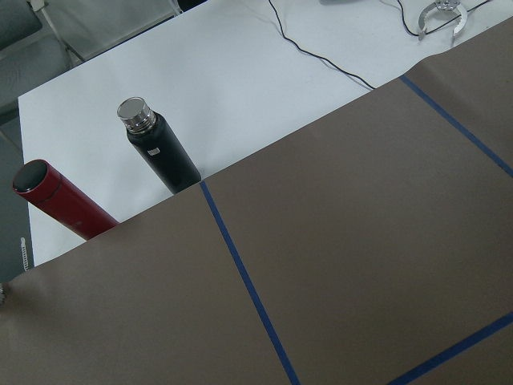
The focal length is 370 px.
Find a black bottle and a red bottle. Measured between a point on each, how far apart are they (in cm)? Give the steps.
Black bottle: pixel (150, 134), depth ~ 60.8 cm
Red bottle: pixel (38, 182), depth ~ 56.0 cm
Offset across the image ~ 17.5 cm
Depth offset = 60.8 - 56.0 = 4.8 cm
Total distance = sqrt(offset across the image**2 + depth offset**2) = sqrt(17.5**2 + 4.8**2) = 18.1 cm
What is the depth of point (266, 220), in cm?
57.6
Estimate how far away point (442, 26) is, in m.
0.849
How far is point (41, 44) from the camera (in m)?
1.848
